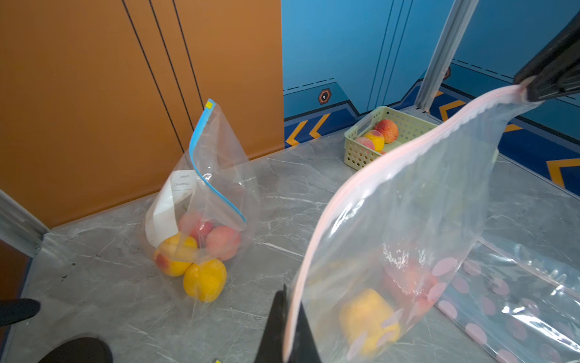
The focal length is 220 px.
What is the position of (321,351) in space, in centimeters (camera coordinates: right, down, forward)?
(2.8, 14.0, 19.5)

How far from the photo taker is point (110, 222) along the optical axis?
47.9 centimetres

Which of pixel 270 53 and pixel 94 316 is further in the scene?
pixel 270 53

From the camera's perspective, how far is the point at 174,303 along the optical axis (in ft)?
1.215

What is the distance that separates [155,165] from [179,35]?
0.902 ft

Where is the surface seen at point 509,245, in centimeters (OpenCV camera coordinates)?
(43.7, 11.8, 44.0)

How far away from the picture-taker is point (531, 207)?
0.501 metres

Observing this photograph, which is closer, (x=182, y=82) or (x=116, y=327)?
(x=116, y=327)

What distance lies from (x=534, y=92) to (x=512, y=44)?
69.2 cm

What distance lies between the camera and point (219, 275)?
35.6 cm

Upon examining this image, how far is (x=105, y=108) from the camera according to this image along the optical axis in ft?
1.335

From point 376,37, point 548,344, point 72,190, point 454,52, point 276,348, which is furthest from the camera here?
point 454,52

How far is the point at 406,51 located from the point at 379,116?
0.228 meters

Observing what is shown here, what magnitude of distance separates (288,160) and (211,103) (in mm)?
280

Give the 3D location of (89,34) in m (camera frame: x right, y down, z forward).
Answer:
(-0.317, -0.218, 0.339)

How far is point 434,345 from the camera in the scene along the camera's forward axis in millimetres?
333

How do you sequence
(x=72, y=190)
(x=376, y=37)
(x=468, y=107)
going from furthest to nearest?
(x=376, y=37), (x=72, y=190), (x=468, y=107)

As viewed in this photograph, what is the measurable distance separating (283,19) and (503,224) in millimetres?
625

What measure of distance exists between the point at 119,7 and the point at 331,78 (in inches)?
18.59

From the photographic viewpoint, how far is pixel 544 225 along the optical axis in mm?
470

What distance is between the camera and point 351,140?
1.757 feet

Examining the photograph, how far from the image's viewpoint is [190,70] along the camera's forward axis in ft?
1.429
